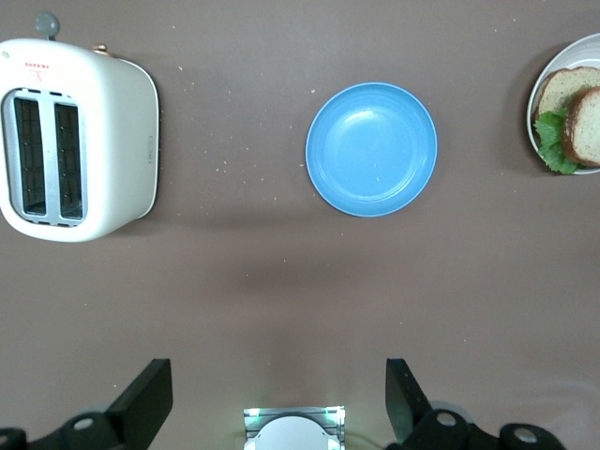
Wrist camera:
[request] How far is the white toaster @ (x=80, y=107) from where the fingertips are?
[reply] 37.3 cm
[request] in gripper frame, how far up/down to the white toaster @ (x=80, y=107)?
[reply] 17.3 cm up
